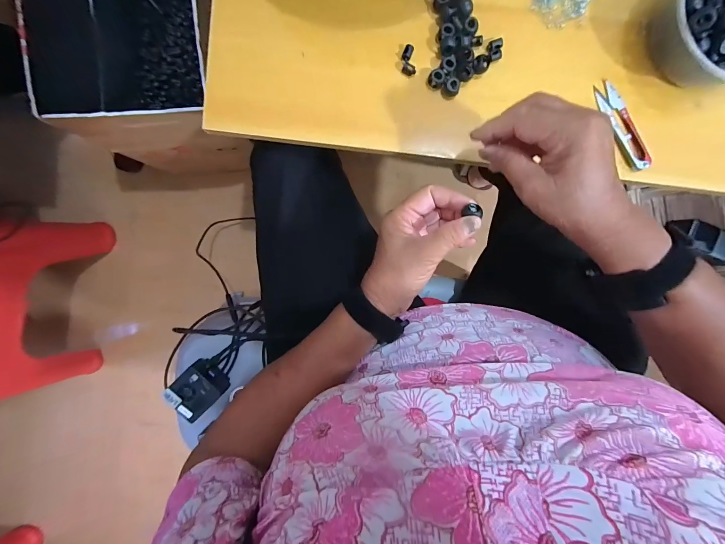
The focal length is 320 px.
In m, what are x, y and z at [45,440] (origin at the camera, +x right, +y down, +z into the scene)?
(-1.002, 0.534, 1.003)

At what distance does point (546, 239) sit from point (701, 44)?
8.54 inches

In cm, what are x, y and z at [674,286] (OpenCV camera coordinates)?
(23.7, 1.1, 24.0)

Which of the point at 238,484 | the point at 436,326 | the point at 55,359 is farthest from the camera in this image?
the point at 55,359

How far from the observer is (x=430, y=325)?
321mm

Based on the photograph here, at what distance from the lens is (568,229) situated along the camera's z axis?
10.09 inches

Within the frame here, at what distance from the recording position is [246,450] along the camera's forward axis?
0.877 feet

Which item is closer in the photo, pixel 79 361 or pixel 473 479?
pixel 473 479

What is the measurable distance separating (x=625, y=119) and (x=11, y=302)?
1.08m

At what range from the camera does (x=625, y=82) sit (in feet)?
1.12

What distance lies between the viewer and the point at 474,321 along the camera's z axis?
0.32m

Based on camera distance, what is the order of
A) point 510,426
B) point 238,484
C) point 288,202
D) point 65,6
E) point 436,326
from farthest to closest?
point 65,6
point 288,202
point 436,326
point 238,484
point 510,426

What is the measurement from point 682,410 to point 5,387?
1.18 metres

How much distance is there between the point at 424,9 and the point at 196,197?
2.506ft

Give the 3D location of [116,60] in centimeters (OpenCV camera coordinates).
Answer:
(-51.7, -44.5, 66.5)

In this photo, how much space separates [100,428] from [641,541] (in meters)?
1.40

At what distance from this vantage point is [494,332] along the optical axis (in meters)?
0.30

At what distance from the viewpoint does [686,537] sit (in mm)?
143

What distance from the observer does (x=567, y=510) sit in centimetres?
15.6

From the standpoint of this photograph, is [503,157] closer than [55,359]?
Yes

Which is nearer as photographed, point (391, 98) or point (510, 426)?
point (510, 426)

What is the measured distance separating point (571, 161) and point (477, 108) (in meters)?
0.15

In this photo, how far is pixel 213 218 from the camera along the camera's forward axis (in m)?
0.92
